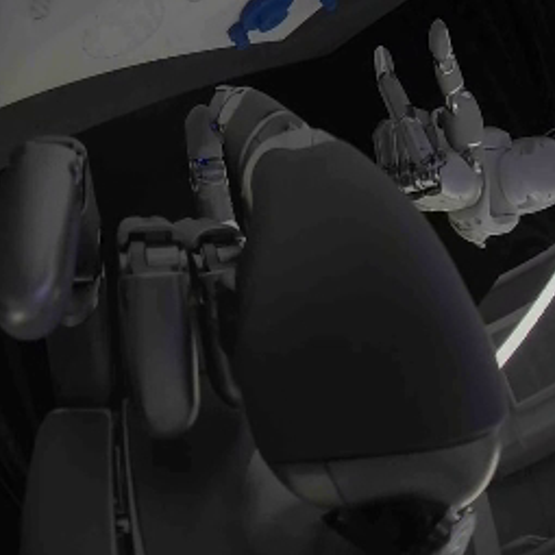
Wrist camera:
Estimate depth: the spot at pixel <201, 18>. In centimetres, please. No need to be exact. Leave out the unit.
=> 21
Please report the distance between the lens and the spot at pixel <358, 1>. In centimetres, please. No need to be exact. Leave out the unit.
=> 40
How far back from the lens is the spot at pixel <473, 31>, in centimetres? No need to be exact. Leave out the unit.
=> 82
which is deeper the spot at pixel <170, 27> or the spot at pixel <514, 105>
=> spot at pixel <514, 105>
Find out if the spot at pixel <292, 16> is farther than 10 centimeters from the camera
=> yes
how far is it the spot at pixel <170, 27> to the spot at pixel <514, 105>
In centimetres, please. No need to be exact. Leave out the unit.
=> 138
Estimate the distance from the camera to the spot at pixel <521, 57>. In centimetres, please. No need to be exact. Leave out the unit.
=> 85
